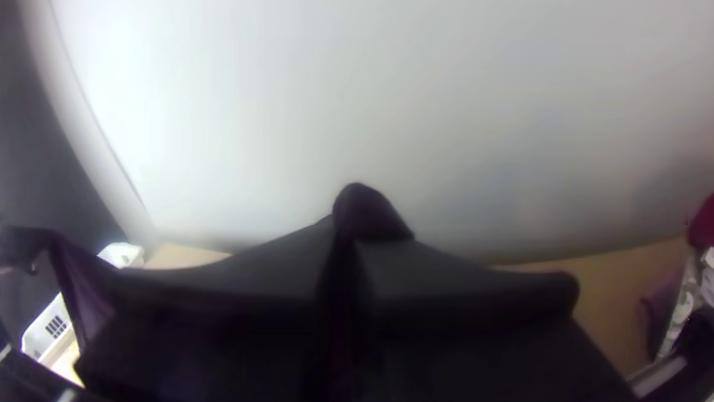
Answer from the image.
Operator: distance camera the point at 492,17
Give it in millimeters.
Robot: Roughly 329 millimeters.
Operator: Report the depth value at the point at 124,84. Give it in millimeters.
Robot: Around 692 millimeters.
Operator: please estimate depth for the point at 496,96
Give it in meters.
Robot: 0.392 meters from the camera.
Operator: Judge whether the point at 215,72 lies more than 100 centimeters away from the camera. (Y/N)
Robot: N.
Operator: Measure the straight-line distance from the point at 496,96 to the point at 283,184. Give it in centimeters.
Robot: Best guess: 43.0 centimeters.
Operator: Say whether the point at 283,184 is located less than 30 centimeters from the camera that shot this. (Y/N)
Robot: N.
